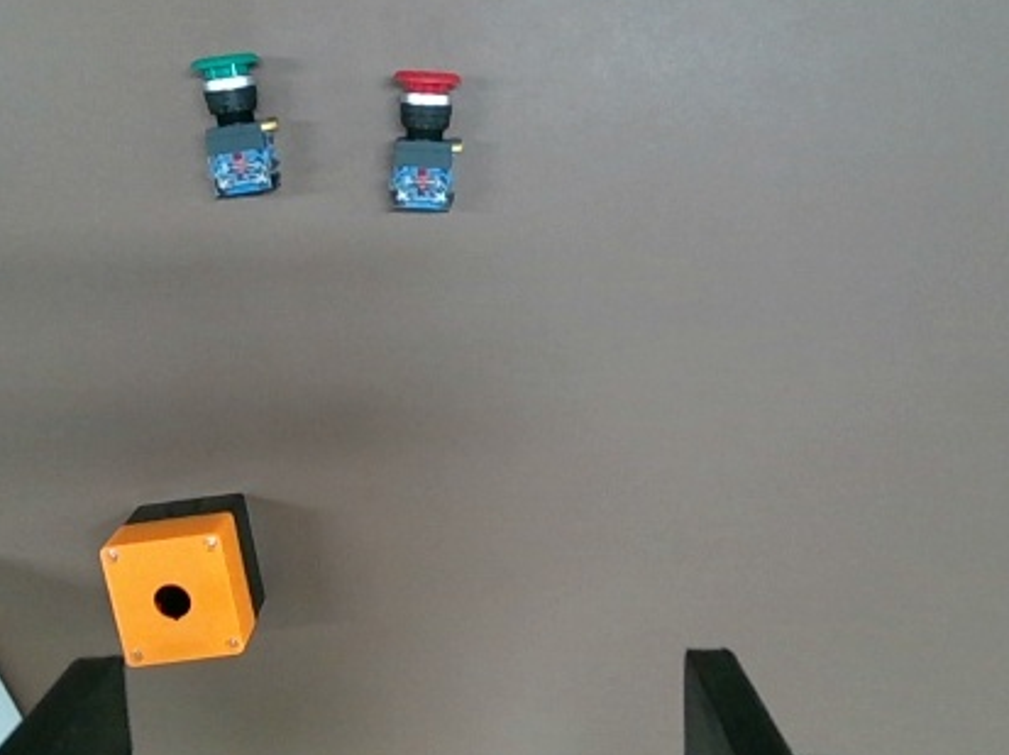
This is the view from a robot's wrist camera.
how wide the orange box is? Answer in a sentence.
Width-wise, the orange box comes in at 87 mm.

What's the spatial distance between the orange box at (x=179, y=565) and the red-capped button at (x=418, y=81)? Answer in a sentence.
Going straight from the orange box at (x=179, y=565) to the red-capped button at (x=418, y=81) covers 310 mm.

